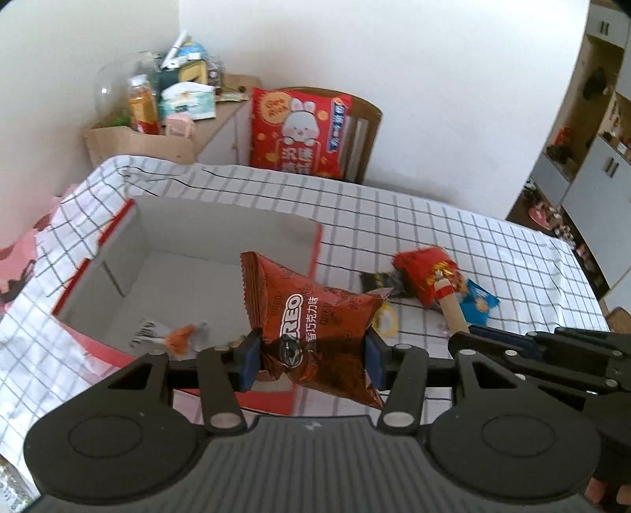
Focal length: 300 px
closest to cam between the checked tablecloth near (394, 221) and the brown Oreo bag near (312, 316)?
1: the checked tablecloth
2: the brown Oreo bag
-> 2
Less than 300 cm from the camera: is that where the spot at pixel (364, 178) is?
1: No
2: Yes
-> 2
Is the spot at pixel (493, 323) more in the foreground than the red cushion near (300, 132)?
1: No
2: Yes
-> 2
